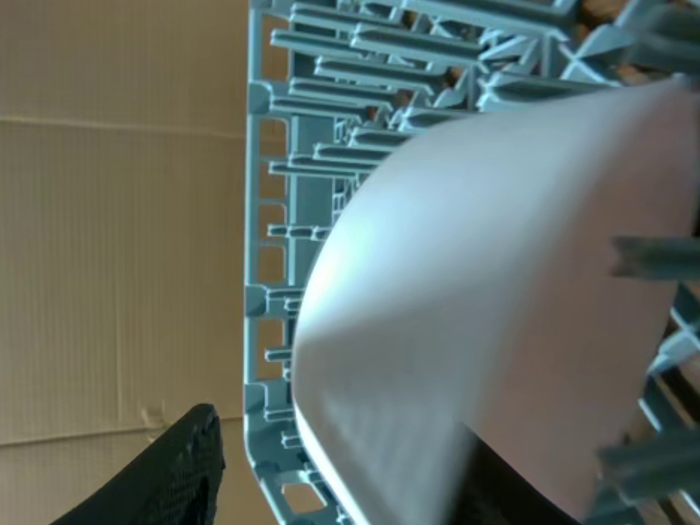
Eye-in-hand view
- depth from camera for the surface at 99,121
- Estimated at 55.4cm.
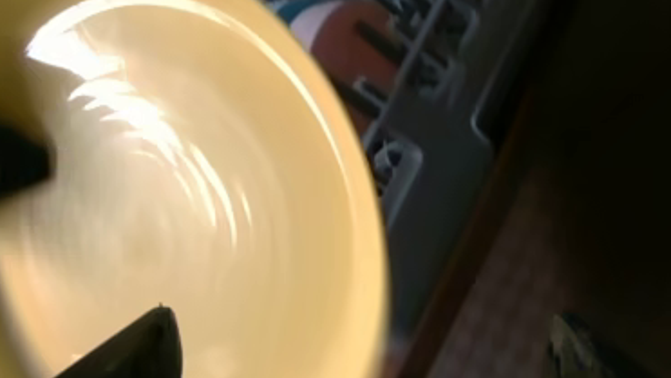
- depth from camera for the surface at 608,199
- Estimated at 33.6cm.
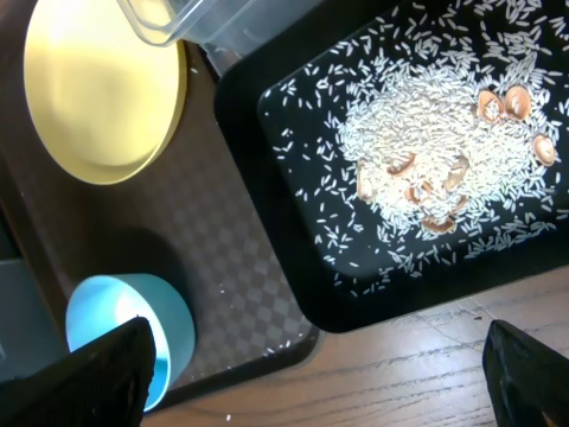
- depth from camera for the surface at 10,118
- Estimated at 42.9cm.
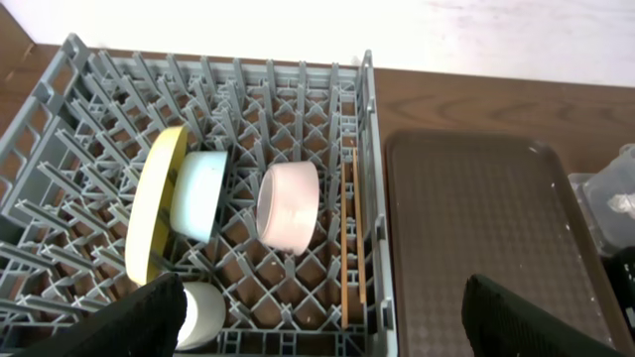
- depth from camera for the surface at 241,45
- Estimated at 62.2cm.
